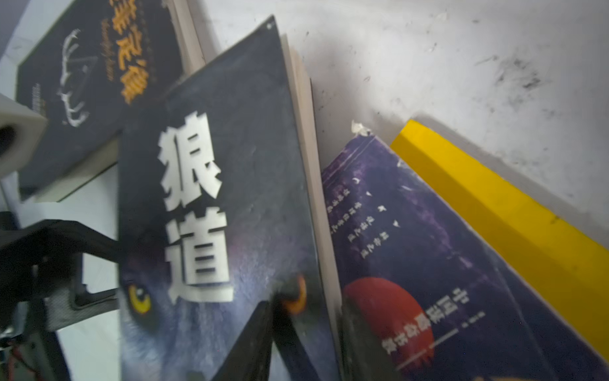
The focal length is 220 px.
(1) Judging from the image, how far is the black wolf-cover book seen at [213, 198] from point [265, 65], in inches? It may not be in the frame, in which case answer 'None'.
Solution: 2.6 inches
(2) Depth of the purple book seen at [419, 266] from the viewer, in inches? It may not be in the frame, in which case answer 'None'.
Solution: 3.5 inches
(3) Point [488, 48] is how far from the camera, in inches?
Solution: 4.3 inches
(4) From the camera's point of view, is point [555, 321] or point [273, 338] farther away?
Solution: point [273, 338]
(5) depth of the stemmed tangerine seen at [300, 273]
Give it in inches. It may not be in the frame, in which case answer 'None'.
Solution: None
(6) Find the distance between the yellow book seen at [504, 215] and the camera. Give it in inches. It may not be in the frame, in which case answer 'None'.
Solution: 3.7 inches
